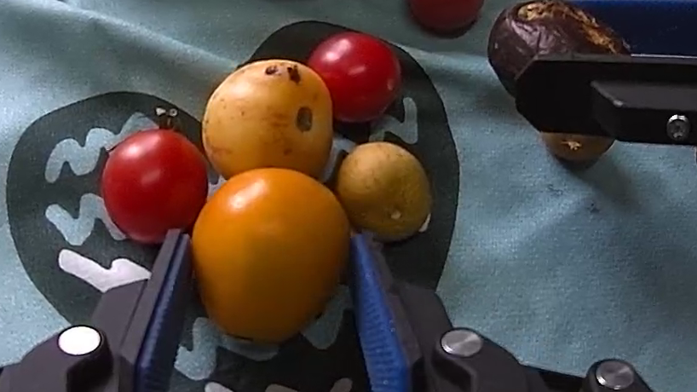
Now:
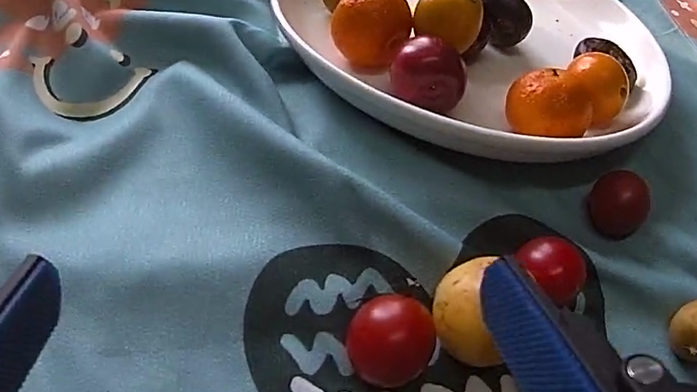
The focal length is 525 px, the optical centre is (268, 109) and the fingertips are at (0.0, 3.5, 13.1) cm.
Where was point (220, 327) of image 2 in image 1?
out of view
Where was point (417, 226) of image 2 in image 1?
[177, 53]
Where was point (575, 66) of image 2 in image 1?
out of view
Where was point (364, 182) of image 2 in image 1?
[114, 21]
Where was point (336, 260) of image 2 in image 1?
[98, 113]
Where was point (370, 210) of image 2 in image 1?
[123, 48]
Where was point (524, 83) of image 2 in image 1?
out of view
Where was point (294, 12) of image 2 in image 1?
out of view
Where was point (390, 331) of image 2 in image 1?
[142, 171]
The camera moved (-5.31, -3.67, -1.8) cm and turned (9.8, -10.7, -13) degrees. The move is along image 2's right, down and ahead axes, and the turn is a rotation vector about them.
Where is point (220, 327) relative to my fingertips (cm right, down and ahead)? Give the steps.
Match in image 1: out of view, so can't triangulate
Estimated depth ≈ 17.4 cm
Right of the camera ≈ -1.7 cm
Down from the camera ≈ 7.7 cm
Offset = (right, down, depth) - fingertips = (-1.7, 7.7, 17.4) - (0.0, 3.5, 13.1) = (-1.7, 4.2, 4.3) cm
Would the fingertips close on that exact spot? no
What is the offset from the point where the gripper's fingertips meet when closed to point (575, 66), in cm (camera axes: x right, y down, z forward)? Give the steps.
Match in image 1: out of view, so can't triangulate
Estimated depth ≈ 24.5 cm
Right of the camera ≈ 16.4 cm
Down from the camera ≈ -2.3 cm
Offset = (right, down, depth) - fingertips = (16.4, -2.3, 24.5) - (0.0, 3.5, 13.1) = (16.4, -5.8, 11.4) cm
Would the fingertips close on that exact spot? no
